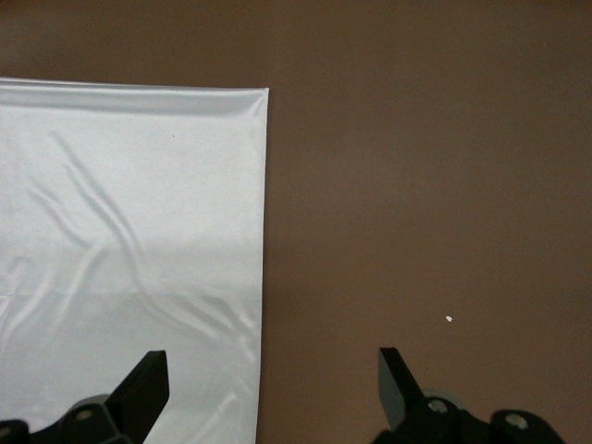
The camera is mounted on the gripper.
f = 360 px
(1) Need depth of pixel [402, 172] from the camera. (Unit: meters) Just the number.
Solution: 0.566
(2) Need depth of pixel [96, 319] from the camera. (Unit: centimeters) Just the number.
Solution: 57.7
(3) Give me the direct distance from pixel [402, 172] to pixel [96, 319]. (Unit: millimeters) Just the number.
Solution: 547
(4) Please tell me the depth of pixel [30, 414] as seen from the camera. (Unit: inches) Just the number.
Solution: 23.0
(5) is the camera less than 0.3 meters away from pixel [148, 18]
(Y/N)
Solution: N.
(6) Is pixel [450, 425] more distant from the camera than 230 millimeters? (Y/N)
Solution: N.
